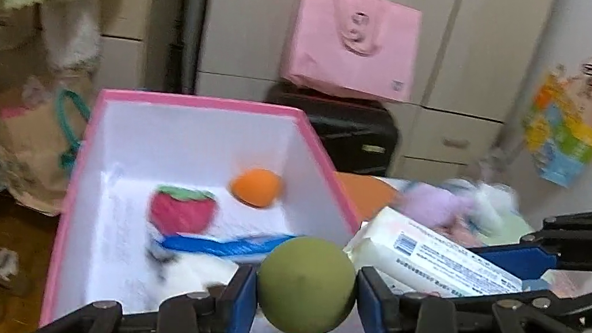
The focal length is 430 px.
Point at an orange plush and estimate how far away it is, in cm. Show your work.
Position in the image: (258, 188)
Edges: (235, 178), (279, 195)
Apparent size = √((279 - 235)² + (195 - 178)²) = 47 px
True size ≈ 5.0 cm
Distance = focal length × true size / apparent size = 430 × 5.0 / 47 = 45.7 cm
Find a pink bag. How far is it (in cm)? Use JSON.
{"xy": [354, 45], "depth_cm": 102.4}
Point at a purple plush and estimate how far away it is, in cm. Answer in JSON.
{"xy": [431, 206], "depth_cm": 44.7}
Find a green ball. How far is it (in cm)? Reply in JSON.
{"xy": [306, 282], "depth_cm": 14.5}
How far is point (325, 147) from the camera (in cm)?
104.8
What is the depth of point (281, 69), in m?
1.141
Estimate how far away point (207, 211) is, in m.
0.390
